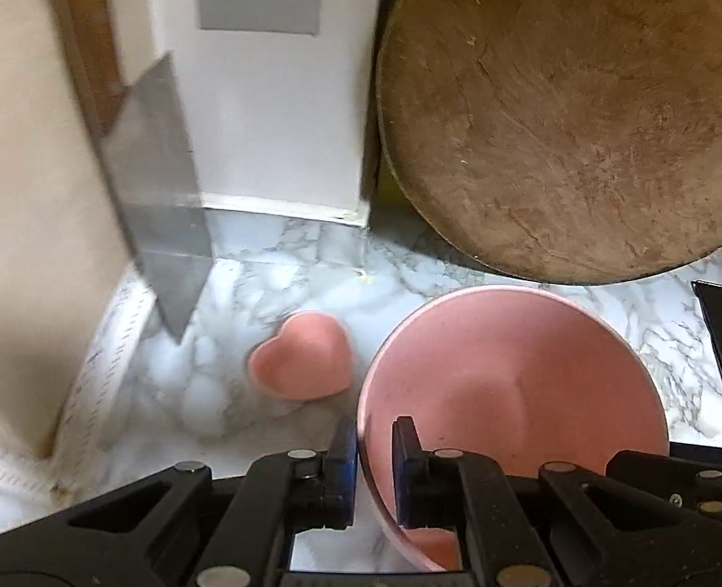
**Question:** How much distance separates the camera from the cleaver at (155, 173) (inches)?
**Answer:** about 11.8 inches

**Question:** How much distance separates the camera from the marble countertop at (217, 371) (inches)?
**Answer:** about 14.2 inches

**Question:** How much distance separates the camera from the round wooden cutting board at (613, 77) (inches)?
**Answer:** about 10.9 inches

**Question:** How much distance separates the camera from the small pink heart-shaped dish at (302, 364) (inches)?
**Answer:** about 14.0 inches

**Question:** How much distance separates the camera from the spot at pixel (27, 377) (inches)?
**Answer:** about 8.4 inches

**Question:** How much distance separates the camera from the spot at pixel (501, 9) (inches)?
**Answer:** about 9.8 inches

